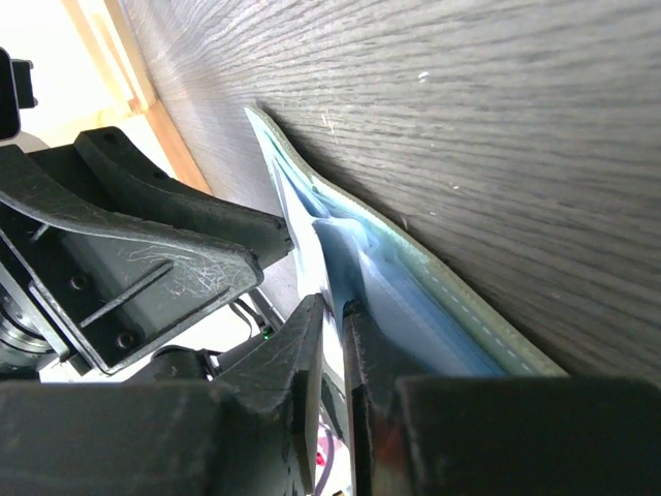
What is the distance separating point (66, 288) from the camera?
17.7 centimetres

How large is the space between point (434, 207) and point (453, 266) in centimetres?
1.3

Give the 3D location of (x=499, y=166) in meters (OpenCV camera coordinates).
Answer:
(0.024, -0.012, 0.064)

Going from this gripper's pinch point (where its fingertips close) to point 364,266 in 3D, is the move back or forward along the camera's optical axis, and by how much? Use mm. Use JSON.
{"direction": "back", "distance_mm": 32}

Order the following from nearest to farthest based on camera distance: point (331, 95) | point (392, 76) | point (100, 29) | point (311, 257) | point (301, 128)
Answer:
point (392, 76) → point (331, 95) → point (301, 128) → point (311, 257) → point (100, 29)

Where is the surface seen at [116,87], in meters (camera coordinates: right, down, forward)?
(-0.203, -0.153, 0.429)

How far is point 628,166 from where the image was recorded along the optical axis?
1.80 inches

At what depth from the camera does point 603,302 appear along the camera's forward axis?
0.188 feet

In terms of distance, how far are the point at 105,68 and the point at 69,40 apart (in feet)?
0.174

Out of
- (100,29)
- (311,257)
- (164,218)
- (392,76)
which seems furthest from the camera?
(100,29)

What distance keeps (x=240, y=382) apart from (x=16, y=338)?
8.01 inches

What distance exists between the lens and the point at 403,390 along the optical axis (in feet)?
0.123

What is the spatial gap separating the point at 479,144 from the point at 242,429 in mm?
50

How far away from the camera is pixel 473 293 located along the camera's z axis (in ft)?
0.279

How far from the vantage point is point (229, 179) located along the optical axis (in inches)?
12.02

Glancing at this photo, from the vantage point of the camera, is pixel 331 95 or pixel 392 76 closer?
pixel 392 76

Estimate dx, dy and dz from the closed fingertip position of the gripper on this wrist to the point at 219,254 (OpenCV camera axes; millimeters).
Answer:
(-40, -18, 9)

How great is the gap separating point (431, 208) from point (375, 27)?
0.110ft

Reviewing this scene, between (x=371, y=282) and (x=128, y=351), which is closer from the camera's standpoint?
(x=371, y=282)

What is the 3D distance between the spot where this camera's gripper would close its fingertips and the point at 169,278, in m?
0.065

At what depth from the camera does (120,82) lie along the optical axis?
42.8 centimetres

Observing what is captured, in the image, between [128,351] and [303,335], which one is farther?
[128,351]

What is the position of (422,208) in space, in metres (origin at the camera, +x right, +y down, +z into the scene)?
(0.019, -0.008, 0.089)

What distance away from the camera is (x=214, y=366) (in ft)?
1.380

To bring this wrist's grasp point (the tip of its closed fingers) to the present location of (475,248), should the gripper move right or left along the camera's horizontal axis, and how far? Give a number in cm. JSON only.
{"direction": "right", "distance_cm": 2.5}

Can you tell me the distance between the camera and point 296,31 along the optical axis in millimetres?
104

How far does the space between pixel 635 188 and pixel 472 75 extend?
0.026 meters
